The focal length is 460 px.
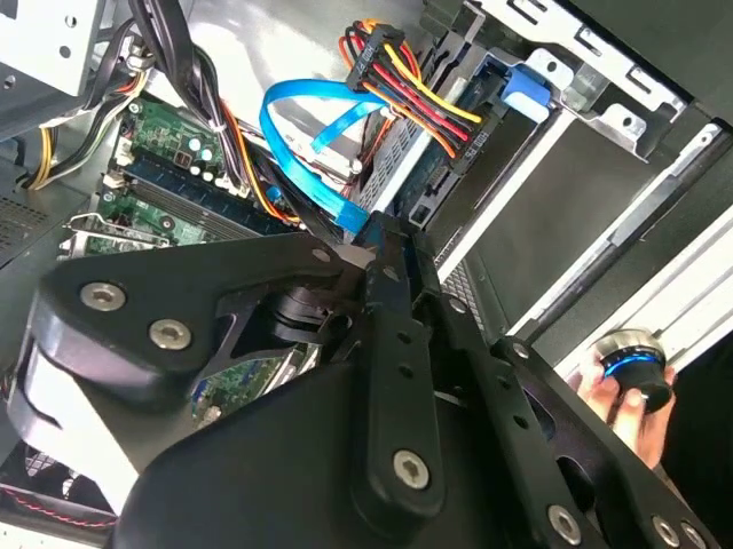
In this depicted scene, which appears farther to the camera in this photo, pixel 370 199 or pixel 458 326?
pixel 370 199

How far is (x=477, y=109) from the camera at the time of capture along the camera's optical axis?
16.7 cm

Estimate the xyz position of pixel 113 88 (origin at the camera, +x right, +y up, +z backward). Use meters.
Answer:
(-0.140, 0.103, -0.253)

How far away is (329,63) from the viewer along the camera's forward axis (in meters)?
0.296

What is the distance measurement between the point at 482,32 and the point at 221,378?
366 mm

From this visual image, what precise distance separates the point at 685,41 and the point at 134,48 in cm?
25.8

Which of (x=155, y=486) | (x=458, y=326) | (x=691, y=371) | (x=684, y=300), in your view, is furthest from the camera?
(x=691, y=371)

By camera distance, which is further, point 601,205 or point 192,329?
point 601,205

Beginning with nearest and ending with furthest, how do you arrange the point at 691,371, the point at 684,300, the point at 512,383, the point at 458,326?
the point at 512,383
the point at 458,326
the point at 684,300
the point at 691,371

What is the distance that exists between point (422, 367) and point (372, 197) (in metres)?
0.137

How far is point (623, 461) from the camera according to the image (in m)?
0.092

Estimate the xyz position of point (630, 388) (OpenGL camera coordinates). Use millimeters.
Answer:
(229, -100, -387)

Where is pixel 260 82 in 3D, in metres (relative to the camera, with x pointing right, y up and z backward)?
(-0.069, 0.127, -0.303)

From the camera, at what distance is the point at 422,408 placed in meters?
0.074

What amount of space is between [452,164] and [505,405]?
0.110 metres

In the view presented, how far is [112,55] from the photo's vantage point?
21.4cm

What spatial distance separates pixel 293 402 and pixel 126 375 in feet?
0.082

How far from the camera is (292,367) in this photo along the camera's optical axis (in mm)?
325

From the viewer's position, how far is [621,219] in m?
0.171

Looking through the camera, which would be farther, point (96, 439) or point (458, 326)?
point (458, 326)

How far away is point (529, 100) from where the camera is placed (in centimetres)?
15.2

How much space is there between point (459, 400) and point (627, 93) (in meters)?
0.128

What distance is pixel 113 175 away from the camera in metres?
0.304
